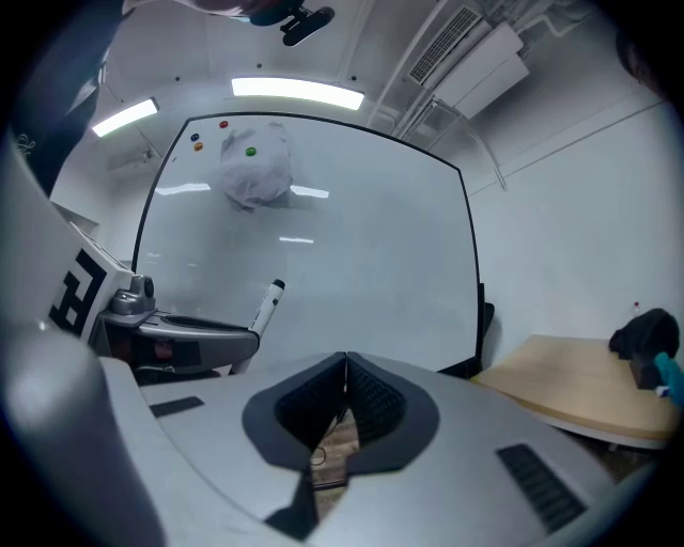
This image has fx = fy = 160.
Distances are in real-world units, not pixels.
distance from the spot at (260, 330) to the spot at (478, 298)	77.3 centimeters
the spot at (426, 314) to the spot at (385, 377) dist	48.2 centimeters
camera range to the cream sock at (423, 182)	Not in the image
